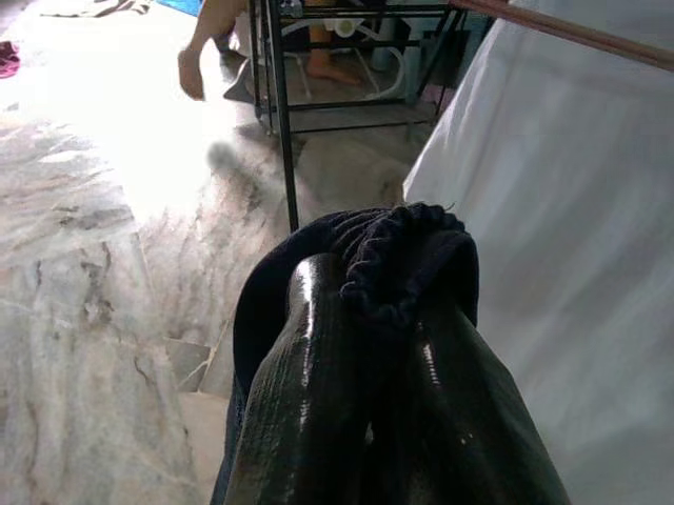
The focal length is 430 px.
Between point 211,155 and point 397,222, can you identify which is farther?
point 211,155

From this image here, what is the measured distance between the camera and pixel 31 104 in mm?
1342

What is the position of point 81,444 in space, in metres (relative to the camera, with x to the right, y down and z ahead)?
(-0.430, 0.322, 0.706)

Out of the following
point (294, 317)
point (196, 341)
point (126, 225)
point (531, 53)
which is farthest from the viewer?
point (126, 225)

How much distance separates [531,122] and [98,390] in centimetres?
81.1

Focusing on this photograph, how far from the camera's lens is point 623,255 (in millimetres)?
352

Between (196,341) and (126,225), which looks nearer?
(196,341)

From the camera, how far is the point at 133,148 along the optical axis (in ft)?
4.016

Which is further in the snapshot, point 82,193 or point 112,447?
point 82,193

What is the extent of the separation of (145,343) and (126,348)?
3.5cm

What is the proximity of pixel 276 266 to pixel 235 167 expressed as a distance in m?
1.143

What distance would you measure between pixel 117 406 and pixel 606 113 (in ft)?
2.714

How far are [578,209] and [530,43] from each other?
0.138 meters

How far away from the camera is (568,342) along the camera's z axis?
0.426 meters

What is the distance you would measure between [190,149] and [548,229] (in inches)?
43.26

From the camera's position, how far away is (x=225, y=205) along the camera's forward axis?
3.583 feet

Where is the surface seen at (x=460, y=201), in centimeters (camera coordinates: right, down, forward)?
(11.9, -5.0, 41.5)

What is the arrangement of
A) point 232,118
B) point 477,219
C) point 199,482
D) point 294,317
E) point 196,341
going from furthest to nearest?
point 232,118 > point 196,341 > point 199,482 > point 477,219 > point 294,317

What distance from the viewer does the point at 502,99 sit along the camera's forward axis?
0.348 meters

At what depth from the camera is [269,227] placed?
105.1 centimetres

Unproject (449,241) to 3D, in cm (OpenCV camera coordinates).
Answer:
(1.9, -0.2, 7.4)

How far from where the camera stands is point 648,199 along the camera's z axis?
1.053 ft

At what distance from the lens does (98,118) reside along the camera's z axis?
131.1 centimetres
